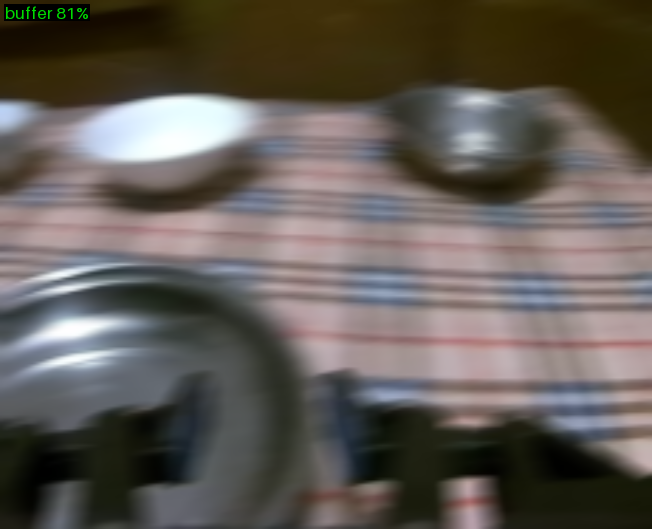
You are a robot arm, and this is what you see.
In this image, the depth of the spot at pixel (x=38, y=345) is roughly 0.233 m.
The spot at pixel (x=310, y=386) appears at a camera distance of 0.204 m.
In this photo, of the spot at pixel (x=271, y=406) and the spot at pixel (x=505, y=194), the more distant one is the spot at pixel (x=505, y=194).
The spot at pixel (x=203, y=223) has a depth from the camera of 0.393 m.
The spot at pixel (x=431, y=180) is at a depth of 0.458 m.
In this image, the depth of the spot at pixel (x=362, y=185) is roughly 0.444 m.
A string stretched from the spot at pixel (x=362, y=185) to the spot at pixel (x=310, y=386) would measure 0.268 m.
